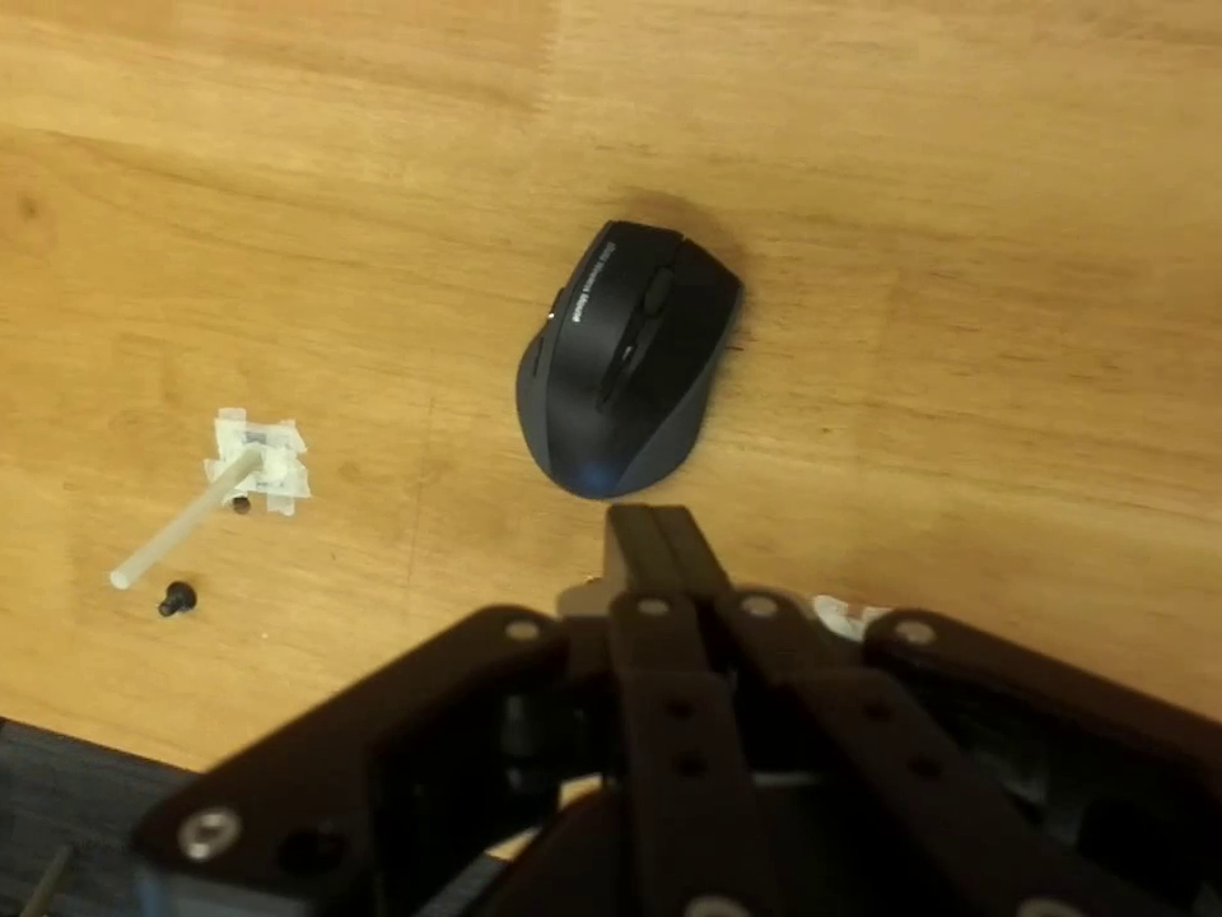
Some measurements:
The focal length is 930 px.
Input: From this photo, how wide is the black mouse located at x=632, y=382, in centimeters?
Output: around 6.8 centimeters
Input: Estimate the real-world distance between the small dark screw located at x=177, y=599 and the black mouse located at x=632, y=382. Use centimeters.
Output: around 23.9 centimeters
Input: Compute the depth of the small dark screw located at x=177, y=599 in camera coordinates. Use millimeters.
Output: around 432 millimeters
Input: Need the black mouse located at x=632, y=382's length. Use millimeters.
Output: around 103 millimeters
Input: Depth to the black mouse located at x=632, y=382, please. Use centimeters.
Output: around 32.2 centimeters
